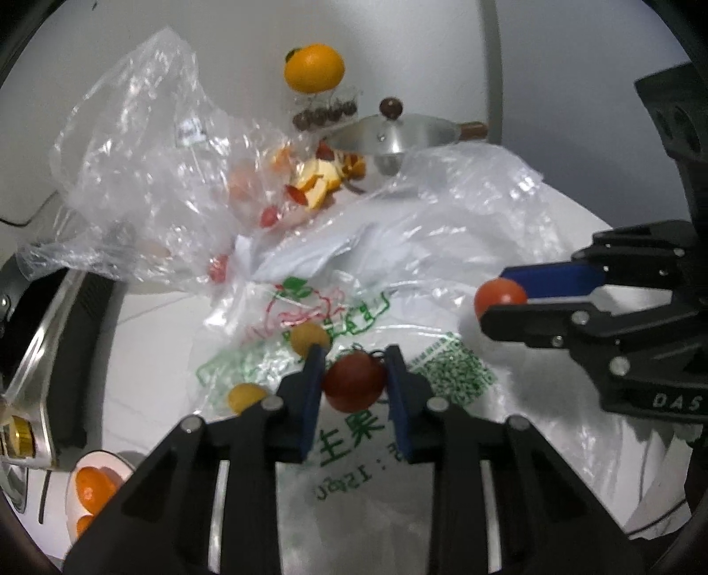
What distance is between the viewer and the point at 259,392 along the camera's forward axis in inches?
6.07

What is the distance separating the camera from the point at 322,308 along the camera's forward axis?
0.188 metres

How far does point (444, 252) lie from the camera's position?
0.612 ft

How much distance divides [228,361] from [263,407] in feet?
0.386

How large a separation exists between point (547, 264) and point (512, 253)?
5.5 centimetres

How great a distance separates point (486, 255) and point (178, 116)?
0.306 meters

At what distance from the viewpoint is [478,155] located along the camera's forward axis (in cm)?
16.4

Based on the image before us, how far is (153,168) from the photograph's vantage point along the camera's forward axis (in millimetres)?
182

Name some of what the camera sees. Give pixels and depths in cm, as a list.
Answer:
- dark red tomato [354,383]: 10.6 cm
- white worktop [151,354]: 21.0 cm
- bag [443,354]: 17.1 cm

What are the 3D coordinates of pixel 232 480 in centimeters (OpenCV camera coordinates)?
(-2.8, 4.5, 4.6)

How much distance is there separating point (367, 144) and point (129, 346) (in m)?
0.349

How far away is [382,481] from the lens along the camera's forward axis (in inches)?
4.84

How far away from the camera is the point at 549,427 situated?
11.7 cm

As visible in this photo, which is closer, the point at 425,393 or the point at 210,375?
the point at 425,393

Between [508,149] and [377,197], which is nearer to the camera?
[377,197]

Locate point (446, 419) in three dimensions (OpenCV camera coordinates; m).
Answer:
(0.028, 0.039, 0.068)

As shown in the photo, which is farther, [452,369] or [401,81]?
[401,81]

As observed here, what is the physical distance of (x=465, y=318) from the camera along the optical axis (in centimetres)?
18.3
